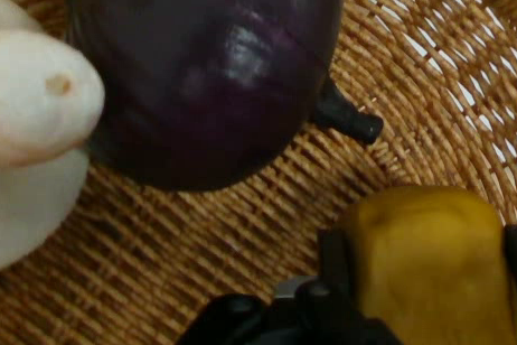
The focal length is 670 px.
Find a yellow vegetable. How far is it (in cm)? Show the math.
Position in the image: (424, 242)
Edges: (356, 296), (506, 267)
Span in pixels = √((506 - 356)² + (296 - 267)²) = 153 px
True span ≈ 4.0 cm
Depth = focal length × true span / span in pixels = 670 × 4.0 / 153 = 17.5 cm
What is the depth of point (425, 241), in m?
0.175
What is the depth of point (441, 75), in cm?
22.5
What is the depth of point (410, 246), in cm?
17.4
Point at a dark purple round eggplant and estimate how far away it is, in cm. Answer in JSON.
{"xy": [206, 18], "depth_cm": 13.9}
